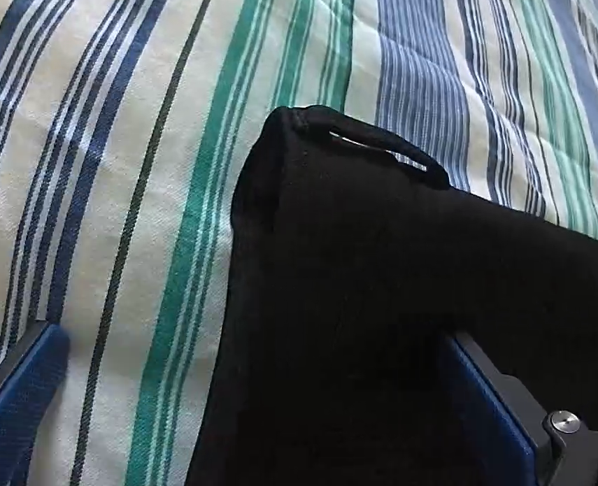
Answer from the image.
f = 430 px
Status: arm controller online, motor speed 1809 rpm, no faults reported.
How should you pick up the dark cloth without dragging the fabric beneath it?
Pinch only the dark cloth, then lift gently.
Assess if the striped bedsheet seen at (x=43, y=56) is at a larger distance from the camera than the spot at pixel (x=372, y=5). Return JSON.
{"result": false}
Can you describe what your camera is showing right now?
A piece of black fabric with a small loop at its top edge lies on a striped cloth. The cloth is off-white with blue, green and dark stripes. Two gripper fingers with blue pads reach in from the bottom of the view.
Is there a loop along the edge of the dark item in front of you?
Yes, near its top corner.
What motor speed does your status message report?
The reported motor speed is 1809 rpm.
Which is at less depth: the black pants seen at (x=392, y=336) or the spot at pixel (x=450, y=29)? Return JSON.
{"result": "black pants seen at (x=392, y=336)"}
